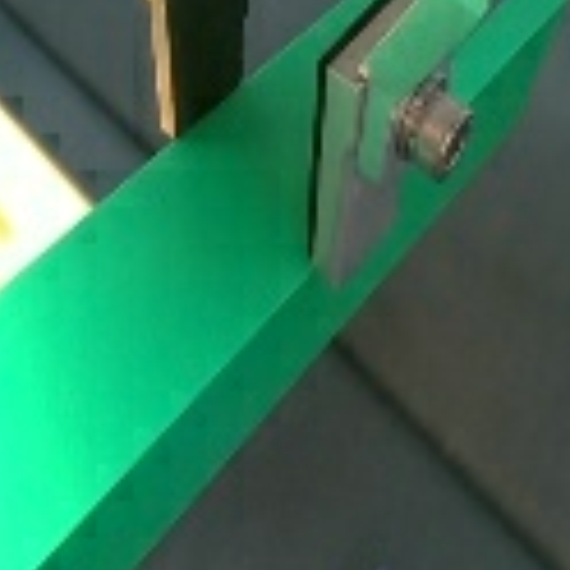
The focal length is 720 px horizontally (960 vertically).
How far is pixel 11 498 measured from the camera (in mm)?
117

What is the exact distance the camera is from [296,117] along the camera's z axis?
6.77 inches

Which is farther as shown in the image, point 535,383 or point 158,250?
point 535,383

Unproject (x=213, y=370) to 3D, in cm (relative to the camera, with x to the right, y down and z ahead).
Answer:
(-1.4, 1.2, 13.7)

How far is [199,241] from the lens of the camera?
15.1 cm

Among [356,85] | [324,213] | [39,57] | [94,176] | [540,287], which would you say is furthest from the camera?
[39,57]

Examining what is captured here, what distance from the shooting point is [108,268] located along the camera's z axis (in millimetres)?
143

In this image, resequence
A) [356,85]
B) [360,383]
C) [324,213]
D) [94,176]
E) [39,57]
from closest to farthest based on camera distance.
[356,85]
[324,213]
[360,383]
[94,176]
[39,57]

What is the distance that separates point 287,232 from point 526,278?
25.1 centimetres

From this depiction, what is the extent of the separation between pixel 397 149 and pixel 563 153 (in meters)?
0.28

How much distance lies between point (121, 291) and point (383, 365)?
0.933 ft

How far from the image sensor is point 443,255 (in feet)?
1.29

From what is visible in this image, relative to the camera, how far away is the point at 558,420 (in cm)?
37.3

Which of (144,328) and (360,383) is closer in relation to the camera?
(144,328)

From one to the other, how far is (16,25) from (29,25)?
0.049ft

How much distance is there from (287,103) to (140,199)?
42 millimetres

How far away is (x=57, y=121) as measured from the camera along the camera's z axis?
0.48m

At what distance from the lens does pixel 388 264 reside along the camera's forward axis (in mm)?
192

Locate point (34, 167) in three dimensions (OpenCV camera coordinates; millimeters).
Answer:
(-138, -48, 386)

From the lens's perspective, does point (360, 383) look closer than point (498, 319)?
No

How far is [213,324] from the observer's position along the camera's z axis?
14.2cm

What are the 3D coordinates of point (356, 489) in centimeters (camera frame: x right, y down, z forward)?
(3.7, 8.2, 38.6)

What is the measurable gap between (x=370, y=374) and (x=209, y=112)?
0.26 m
